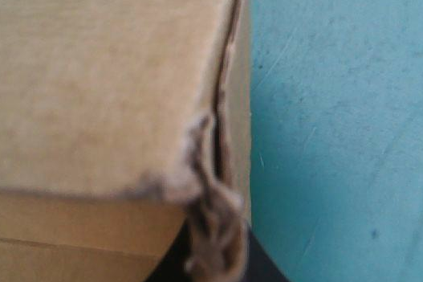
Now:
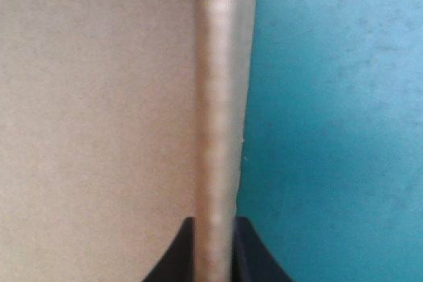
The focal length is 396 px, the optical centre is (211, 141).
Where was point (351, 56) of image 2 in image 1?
[356, 61]
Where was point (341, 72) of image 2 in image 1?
[349, 70]
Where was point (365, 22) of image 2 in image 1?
[367, 41]
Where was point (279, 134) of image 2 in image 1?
[305, 106]
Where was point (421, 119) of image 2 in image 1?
[397, 105]
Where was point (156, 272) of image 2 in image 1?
on the gripper
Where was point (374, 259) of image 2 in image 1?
[361, 201]
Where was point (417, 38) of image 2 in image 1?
[397, 54]
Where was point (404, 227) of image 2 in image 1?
[382, 179]
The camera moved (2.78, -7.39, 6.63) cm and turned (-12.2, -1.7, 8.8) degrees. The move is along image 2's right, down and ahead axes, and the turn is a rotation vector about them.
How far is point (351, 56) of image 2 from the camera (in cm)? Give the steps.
In image 1: (356, 61)
Lens distortion: small
With the camera's turn undone = (356, 61) rotated by (12.2, 1.7, -8.8) degrees = (359, -58)
Parallax in y = -58 - 56 = -114 px
Pixels from centre = -58 - 141 = -199 px
Depth = (focal length * move down - pixels from centre * move ahead) / parallax = (396 * (-7.39) - (-199) * 6.63) / (-114) = (-2926.44 - (-1319.37)) / (-114) = -1607.07 / (-114) = 14.1 cm
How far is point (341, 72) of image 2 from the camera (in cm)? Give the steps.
In image 1: (349, 70)
Lens distortion: small
With the camera's turn undone = (349, 70) rotated by (12.2, 1.7, -8.8) degrees = (352, -47)
Parallax in y = -47 - 72 = -119 px
Pixels from centre = -47 - 141 = -188 px
Depth = (focal length * move down - pixels from centre * move ahead) / parallax = (396 * (-7.39) - (-188) * 6.63) / (-119) = (-2926.44 - (-1246.44)) / (-119) = -1680 / (-119) = 14.1 cm
